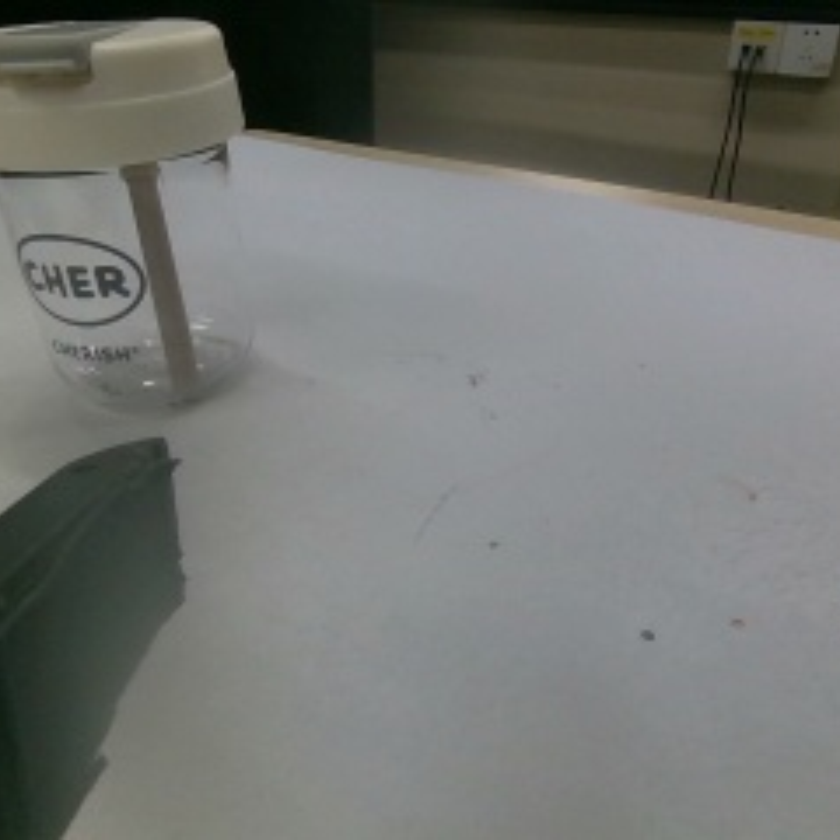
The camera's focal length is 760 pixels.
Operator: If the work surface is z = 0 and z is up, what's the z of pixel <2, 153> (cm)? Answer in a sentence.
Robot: It's 9 cm up.
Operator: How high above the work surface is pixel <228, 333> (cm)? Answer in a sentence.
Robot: Its height is 2 cm.
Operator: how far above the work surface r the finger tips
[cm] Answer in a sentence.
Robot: I'd estimate 7 cm.
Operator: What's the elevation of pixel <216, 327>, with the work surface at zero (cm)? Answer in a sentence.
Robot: It's 2 cm up.
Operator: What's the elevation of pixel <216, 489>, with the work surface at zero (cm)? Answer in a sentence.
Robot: It's 0 cm up.
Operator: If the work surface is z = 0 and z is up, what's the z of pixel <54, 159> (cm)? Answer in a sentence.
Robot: Its height is 9 cm.
